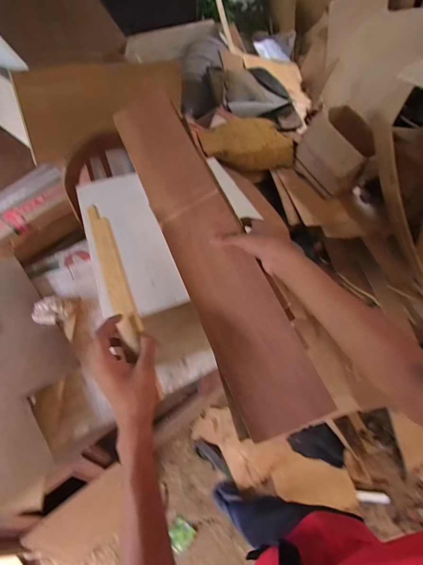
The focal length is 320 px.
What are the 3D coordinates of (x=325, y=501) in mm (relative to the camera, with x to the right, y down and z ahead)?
(493, 943, 1376)

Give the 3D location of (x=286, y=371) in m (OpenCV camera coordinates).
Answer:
(0.105, 0.125, 0.448)

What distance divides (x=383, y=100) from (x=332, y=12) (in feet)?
2.629

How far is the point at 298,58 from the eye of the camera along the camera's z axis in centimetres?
194.2

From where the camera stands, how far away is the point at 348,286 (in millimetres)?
1408

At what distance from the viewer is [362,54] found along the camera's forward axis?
153.7 centimetres

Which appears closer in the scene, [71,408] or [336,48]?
[71,408]

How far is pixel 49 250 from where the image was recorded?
1.172 m

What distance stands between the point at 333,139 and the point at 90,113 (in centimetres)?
86.6

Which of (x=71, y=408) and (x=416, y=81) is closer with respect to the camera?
(x=71, y=408)

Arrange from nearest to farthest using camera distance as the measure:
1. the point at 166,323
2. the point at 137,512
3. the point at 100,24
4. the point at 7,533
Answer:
the point at 137,512, the point at 166,323, the point at 7,533, the point at 100,24

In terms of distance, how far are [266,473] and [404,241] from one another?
1.119m

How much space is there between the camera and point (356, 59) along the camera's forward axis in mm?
1562

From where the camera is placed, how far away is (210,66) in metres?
1.470

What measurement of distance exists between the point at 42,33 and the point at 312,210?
47.77 inches

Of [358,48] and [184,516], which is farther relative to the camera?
[358,48]

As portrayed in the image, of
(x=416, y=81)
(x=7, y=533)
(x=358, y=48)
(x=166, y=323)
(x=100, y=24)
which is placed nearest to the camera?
(x=166, y=323)

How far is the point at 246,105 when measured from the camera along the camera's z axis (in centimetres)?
142.4

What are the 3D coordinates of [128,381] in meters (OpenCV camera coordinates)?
(-0.101, 0.120, 0.388)

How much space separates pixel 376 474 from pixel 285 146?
150.4cm

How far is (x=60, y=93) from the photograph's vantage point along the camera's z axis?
1046 mm

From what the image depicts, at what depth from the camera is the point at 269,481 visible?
1.392m

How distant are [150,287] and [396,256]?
3.532 ft
